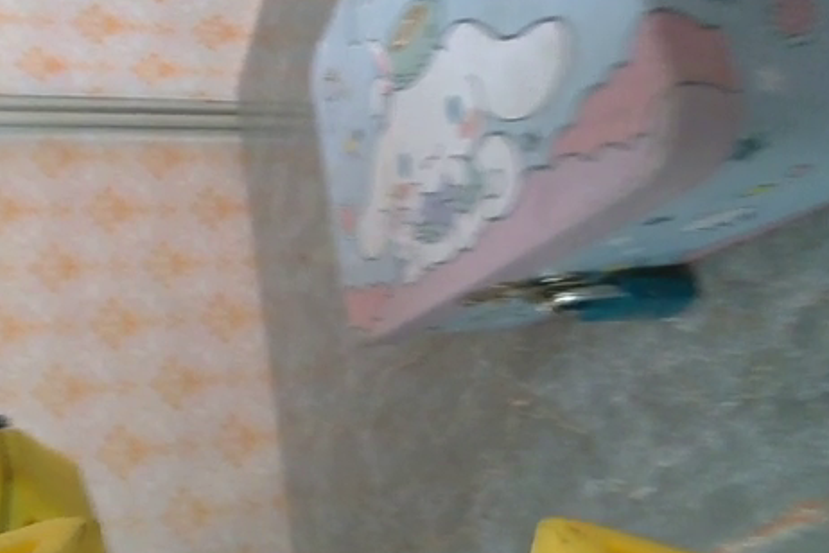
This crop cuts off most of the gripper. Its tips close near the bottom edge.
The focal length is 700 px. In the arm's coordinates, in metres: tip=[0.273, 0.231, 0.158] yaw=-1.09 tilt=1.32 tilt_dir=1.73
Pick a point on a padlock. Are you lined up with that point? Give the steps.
Padlock: at (625, 297)
Going straight down, the gripper lands: right of the picture
Error right in the picture ≈ -0.083 m
Error up in the picture ≈ 0.016 m
Picture right, in the arm's axes = (cos(yaw), sin(yaw)) = (cos(-1.09), sin(-1.09)) = (0.462, -0.887)
Picture up, in the arm's axes = (-sin(yaw), cos(yaw)) = (0.887, 0.462)
Move = error right · picture right + error up · picture up = -0.083 · (0.462, -0.887) + 0.016 · (0.887, 0.462) = (-0.024, 0.081) m
Target = tip + move = (0.273, 0.231) + (-0.024, 0.081) = (0.249, 0.312) m
Distance to move = √((-0.024)² + 0.081²) = 0.084 m
Lined up (within 0.02 m)? 0.084 ≥ 0.02, so no
